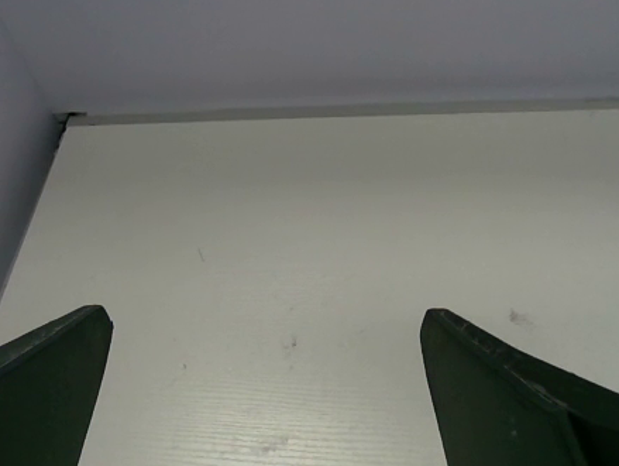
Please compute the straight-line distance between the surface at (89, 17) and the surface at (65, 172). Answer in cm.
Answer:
17.2 cm
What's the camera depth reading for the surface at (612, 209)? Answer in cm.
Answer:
53.8 cm
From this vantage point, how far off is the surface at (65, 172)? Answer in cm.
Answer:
62.1 cm
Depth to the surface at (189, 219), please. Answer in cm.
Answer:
56.4 cm
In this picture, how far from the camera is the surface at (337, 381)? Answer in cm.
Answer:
44.7 cm
